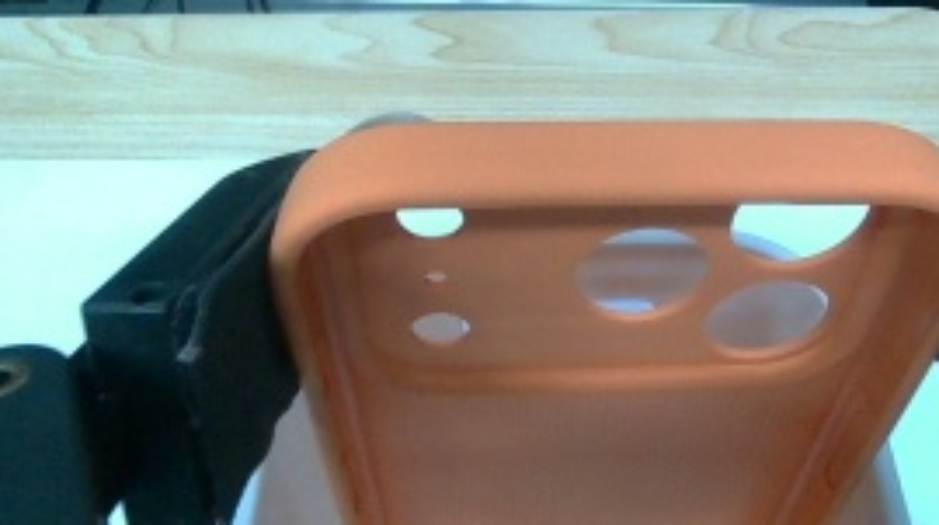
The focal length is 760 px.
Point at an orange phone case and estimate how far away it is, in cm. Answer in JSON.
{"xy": [606, 387], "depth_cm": 9.4}
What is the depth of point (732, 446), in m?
0.103
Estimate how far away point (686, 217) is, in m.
0.080
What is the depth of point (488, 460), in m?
0.104
